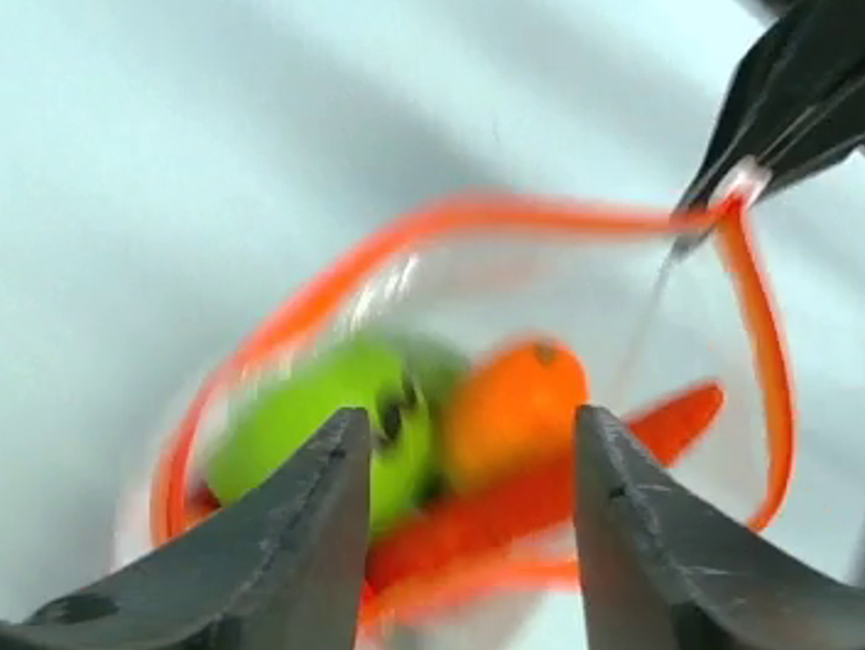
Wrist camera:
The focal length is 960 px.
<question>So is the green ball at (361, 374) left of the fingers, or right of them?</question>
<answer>left</answer>
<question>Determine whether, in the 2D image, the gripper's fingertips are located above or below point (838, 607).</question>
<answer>above</answer>
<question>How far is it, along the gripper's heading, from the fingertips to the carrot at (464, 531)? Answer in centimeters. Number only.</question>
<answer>7.0</answer>
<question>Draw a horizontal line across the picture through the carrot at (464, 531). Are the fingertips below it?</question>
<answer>no</answer>
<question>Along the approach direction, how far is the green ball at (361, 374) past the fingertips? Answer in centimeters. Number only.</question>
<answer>12.0</answer>
